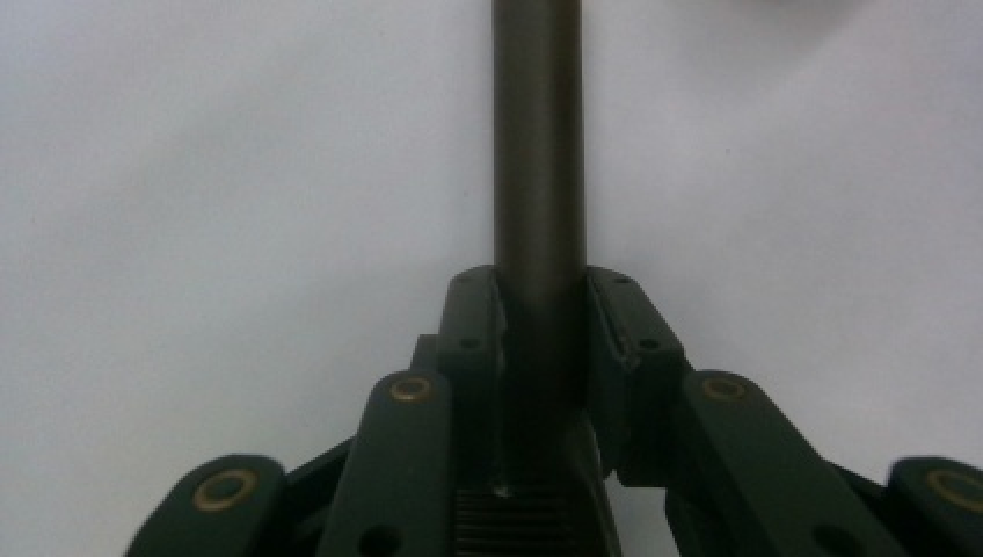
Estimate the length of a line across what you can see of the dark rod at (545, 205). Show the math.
Actual size ≈ 1.5 cm
Endpoints: (494, 205), (583, 205)
Size in pixels = 583 - 494 = 89 px
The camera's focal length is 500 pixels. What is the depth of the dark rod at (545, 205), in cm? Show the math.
Distance from the camera = focal length · actual size / size in pixels = 500 · 1.5 / 89 = 8.4 cm
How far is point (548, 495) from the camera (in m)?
0.08
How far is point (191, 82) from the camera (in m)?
0.11
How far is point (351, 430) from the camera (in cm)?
10.7
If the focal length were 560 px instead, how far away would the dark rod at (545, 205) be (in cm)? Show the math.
Distance from the camera = focal length · actual size / size in pixels = 560 · 1.5 / 89 = 9.4 cm
